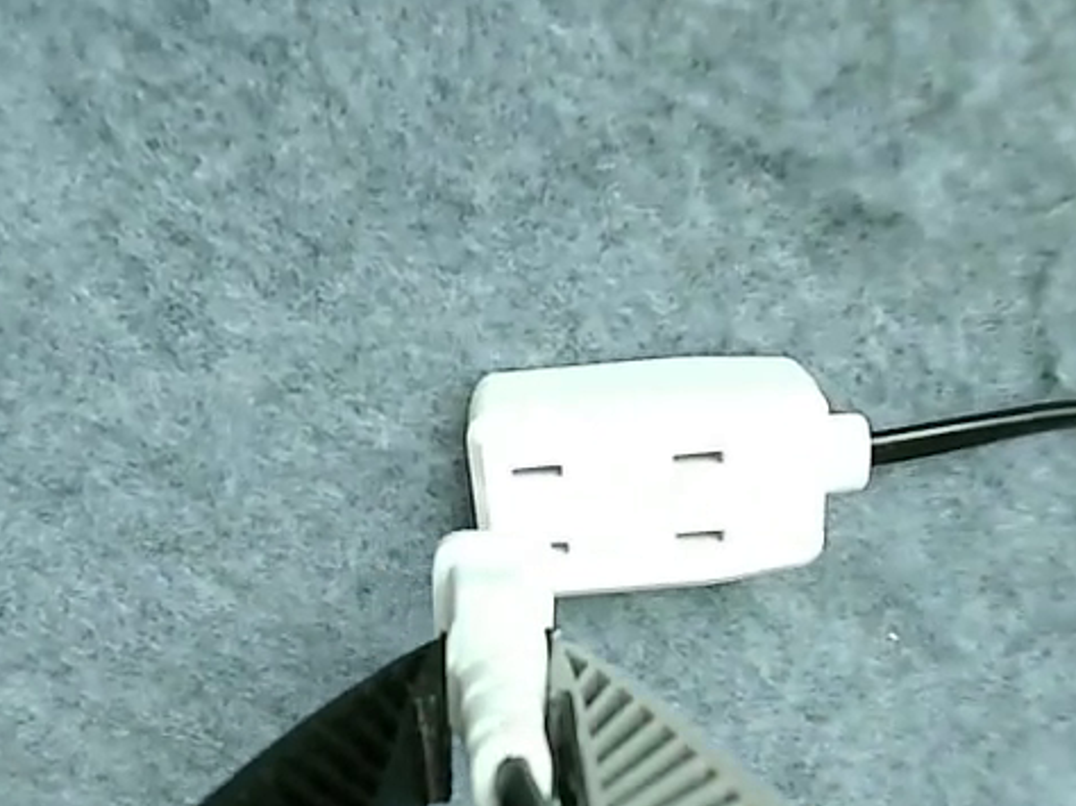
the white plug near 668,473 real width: 1.3 in
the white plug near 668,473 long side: 2.2 in
